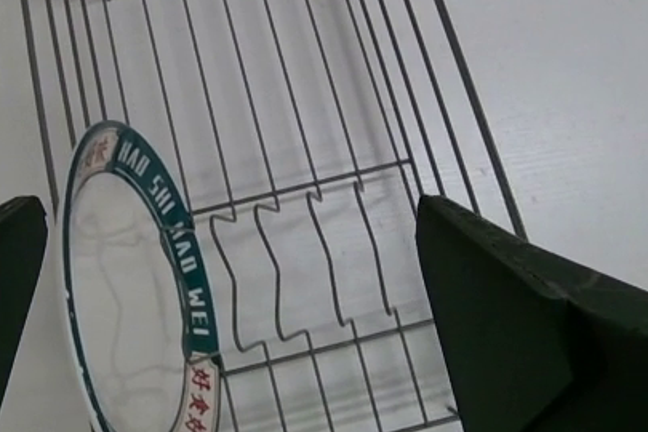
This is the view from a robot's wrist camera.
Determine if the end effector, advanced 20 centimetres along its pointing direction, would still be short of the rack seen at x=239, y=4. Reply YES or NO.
YES.
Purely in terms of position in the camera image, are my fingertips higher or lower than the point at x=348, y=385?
Higher.
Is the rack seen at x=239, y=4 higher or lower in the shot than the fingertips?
Higher.
